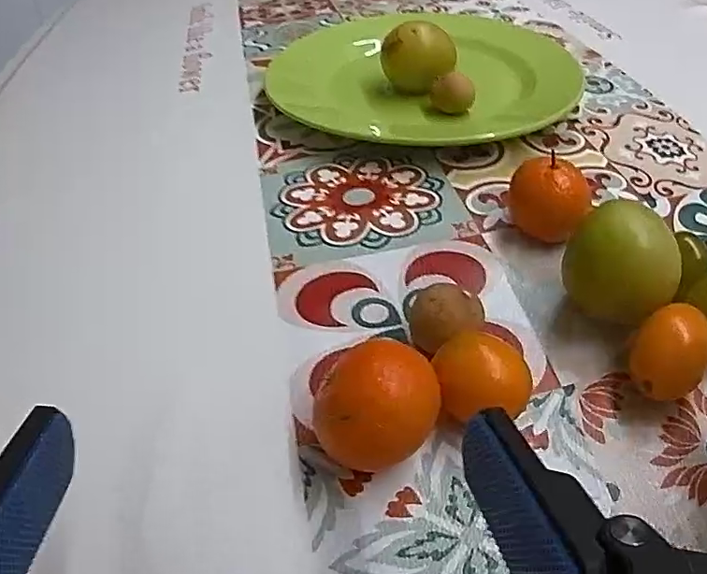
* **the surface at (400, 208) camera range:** 28.7 cm
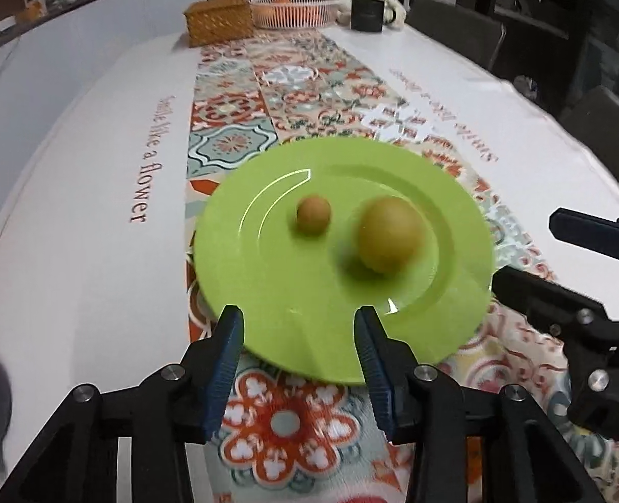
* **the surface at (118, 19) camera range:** 110.8 cm
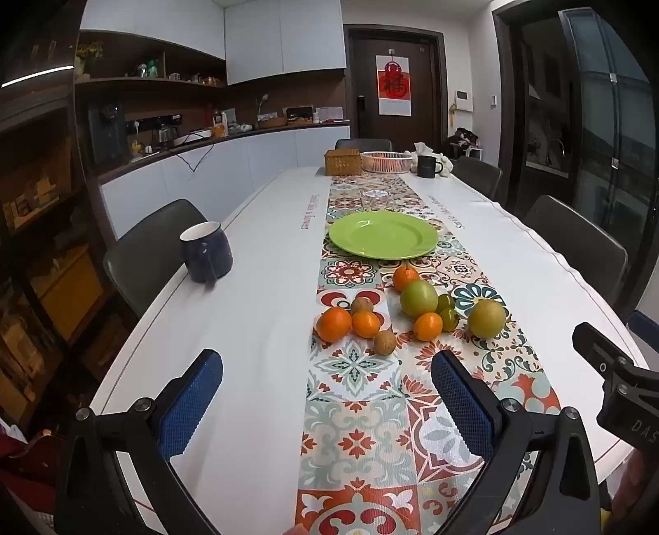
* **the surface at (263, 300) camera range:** 36.8 cm
